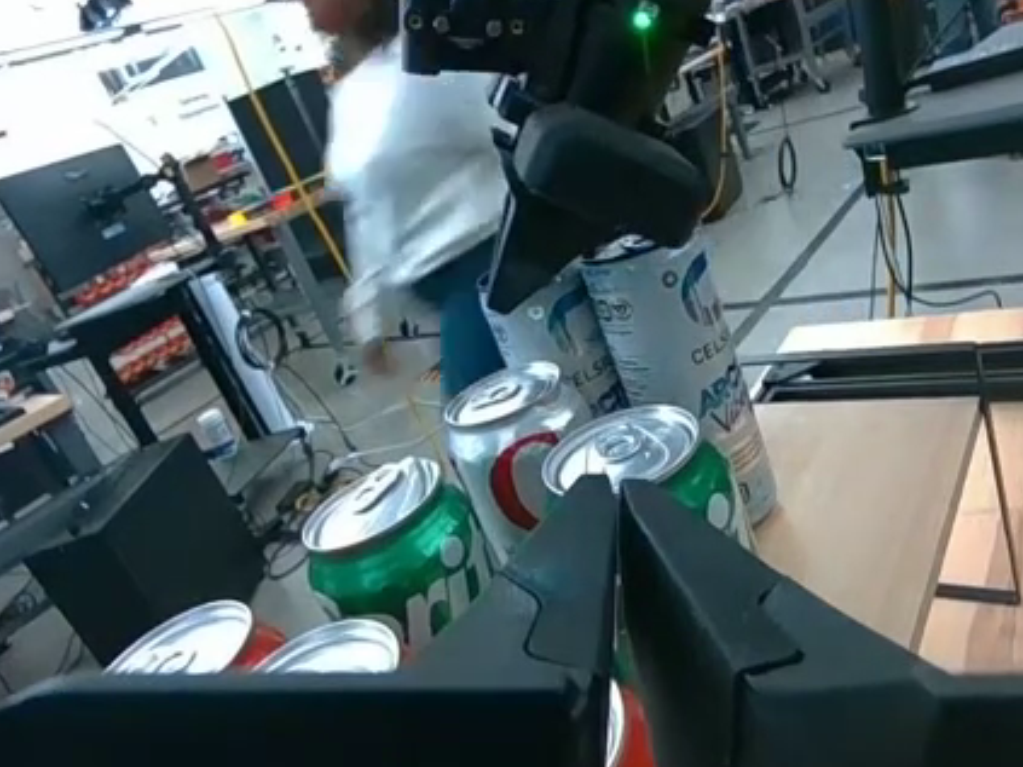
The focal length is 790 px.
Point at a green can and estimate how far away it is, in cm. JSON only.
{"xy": [388, 535], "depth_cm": 26.8}
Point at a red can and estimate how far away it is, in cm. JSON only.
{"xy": [211, 639], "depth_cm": 24.5}
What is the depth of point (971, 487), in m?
0.570
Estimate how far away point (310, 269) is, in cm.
421.5
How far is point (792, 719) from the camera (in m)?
0.051
